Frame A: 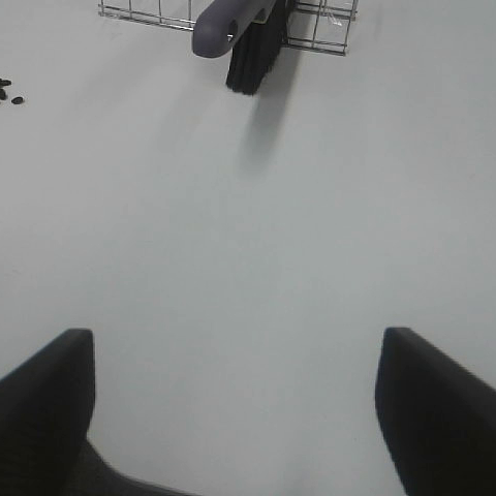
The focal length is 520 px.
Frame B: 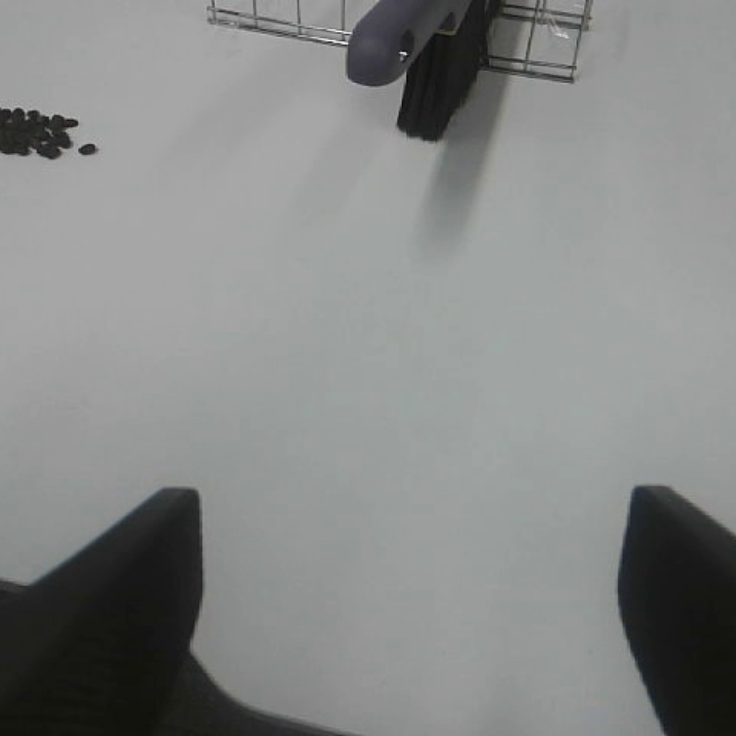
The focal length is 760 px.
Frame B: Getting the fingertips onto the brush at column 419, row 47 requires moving 1 cm right, 7 cm up and 32 cm forward.
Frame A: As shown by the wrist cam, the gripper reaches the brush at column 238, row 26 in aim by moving up.
